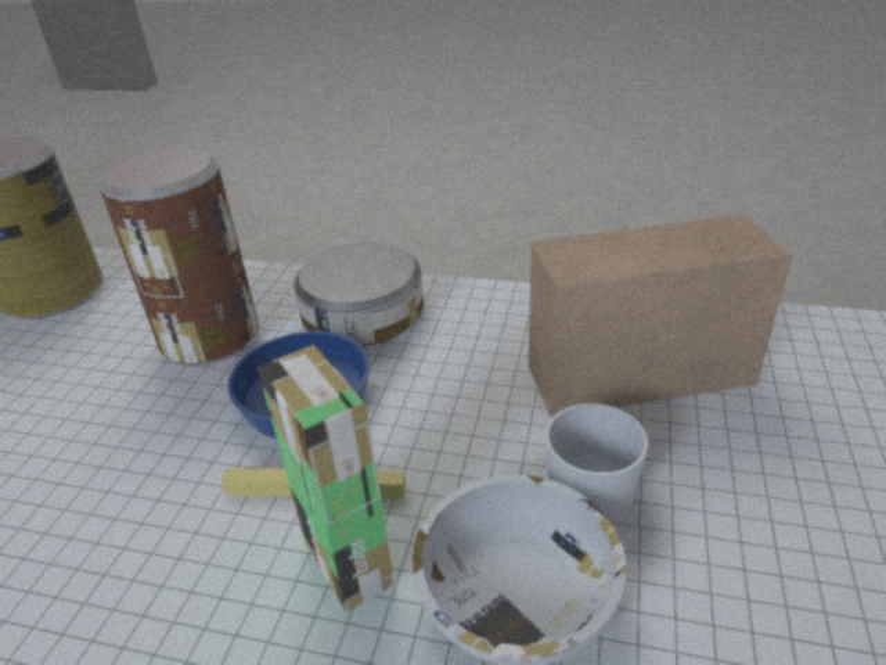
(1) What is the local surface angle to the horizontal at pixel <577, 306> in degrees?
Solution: Approximately 90°
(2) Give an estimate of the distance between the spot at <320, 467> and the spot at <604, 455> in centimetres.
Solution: Approximately 17 centimeters
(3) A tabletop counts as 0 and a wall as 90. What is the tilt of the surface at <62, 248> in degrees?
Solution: Approximately 90°
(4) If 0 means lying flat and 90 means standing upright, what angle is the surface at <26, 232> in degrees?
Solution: Approximately 90°
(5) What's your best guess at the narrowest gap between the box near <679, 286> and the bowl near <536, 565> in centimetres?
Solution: Approximately 7 centimeters
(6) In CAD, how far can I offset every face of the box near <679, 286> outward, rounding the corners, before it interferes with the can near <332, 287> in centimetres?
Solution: Approximately 8 centimeters
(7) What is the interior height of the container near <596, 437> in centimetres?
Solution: Approximately 3 centimeters
